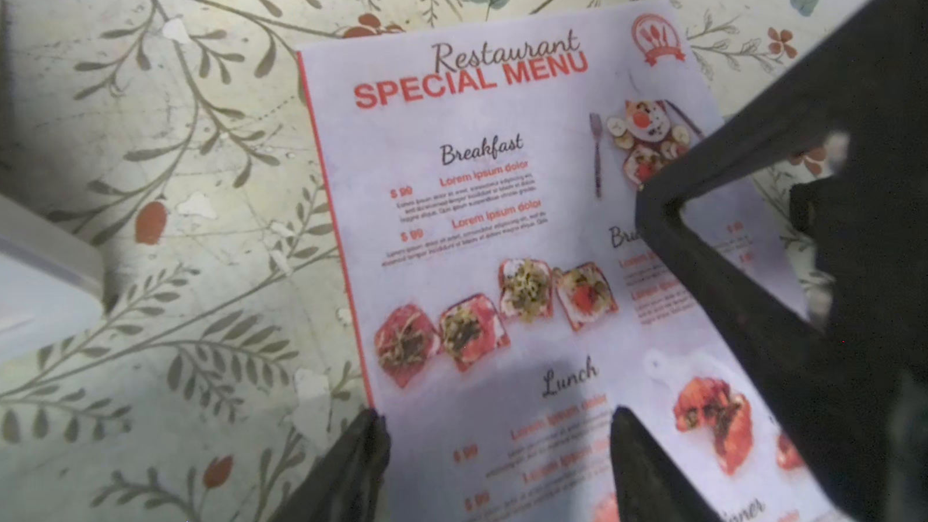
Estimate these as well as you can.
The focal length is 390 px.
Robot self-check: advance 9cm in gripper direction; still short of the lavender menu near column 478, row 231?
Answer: No.
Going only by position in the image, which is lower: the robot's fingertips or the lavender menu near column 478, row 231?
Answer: The robot's fingertips.
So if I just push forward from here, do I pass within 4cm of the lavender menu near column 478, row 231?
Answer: Yes.
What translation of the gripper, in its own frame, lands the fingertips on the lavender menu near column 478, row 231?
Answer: 0.4cm to the left, 2.8cm up, 4.0cm forward.
